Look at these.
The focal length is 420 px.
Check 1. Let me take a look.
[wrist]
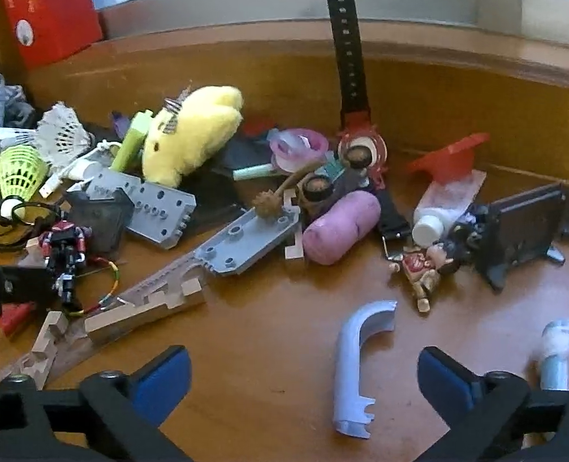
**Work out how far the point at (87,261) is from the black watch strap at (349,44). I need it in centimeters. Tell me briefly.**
Just about 24.5 cm.

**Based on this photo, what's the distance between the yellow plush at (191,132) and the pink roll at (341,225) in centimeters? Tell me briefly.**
roughly 14.2 cm

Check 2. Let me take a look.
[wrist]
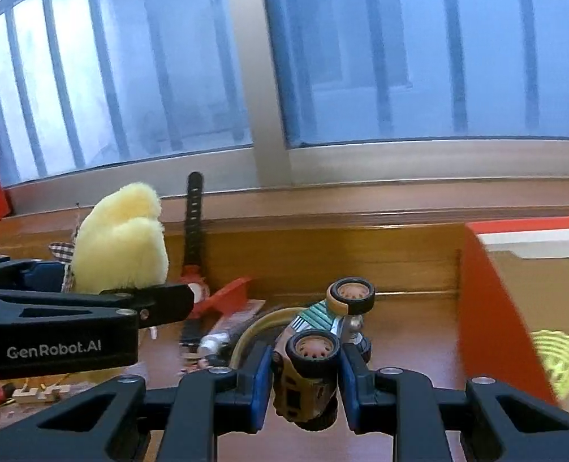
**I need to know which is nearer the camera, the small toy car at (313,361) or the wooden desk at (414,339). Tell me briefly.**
The nearer one is the small toy car.

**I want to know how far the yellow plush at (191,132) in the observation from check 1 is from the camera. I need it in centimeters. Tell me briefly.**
31.3 cm or so.

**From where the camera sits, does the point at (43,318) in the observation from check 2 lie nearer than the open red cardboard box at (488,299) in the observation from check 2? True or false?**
True

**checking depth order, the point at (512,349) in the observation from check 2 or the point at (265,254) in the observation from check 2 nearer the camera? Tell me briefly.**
The point at (512,349) in the observation from check 2 is nearer the lens.

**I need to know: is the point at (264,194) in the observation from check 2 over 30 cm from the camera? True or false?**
True

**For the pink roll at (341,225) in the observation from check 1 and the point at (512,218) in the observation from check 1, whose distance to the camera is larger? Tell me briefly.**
The pink roll at (341,225) in the observation from check 1.

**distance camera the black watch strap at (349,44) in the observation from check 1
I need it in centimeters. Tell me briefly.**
The black watch strap at (349,44) in the observation from check 1 sits about 26.6 cm away.

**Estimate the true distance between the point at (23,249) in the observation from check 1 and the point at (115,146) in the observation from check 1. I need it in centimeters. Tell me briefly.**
About 13.6 cm, straight-line.

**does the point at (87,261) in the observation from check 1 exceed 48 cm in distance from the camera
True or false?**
False

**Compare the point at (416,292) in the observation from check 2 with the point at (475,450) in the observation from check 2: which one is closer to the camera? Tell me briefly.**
The nearer one is the point at (475,450) in the observation from check 2.

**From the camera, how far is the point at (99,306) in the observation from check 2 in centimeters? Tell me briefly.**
Around 14.3 cm.

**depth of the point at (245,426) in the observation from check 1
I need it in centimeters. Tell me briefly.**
It's roughly 18.8 cm from the lens.

